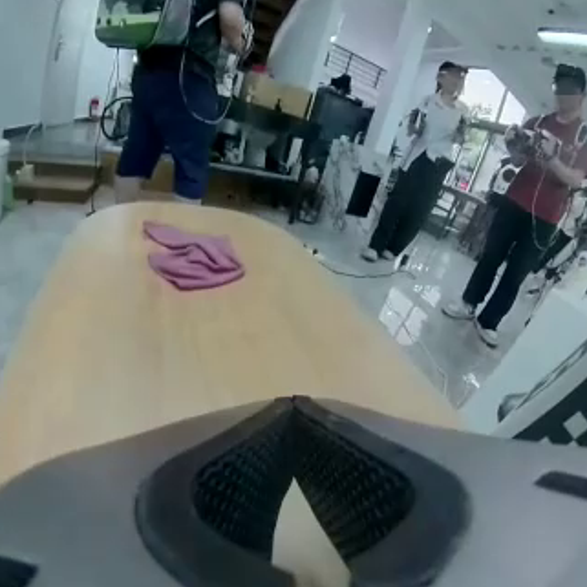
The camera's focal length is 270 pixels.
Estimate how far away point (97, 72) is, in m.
3.45
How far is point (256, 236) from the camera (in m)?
0.64
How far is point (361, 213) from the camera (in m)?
2.47
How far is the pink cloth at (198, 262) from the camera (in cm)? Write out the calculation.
True size ≈ 15.0 cm
Endpoints: (156, 253), (244, 272)
Size in pixels = √((244 − 156)² + (272 − 253)²) = 90 px
Depth = focal length × true size / size in pixels = 270 × 15.0 / 90 = 45.0 cm
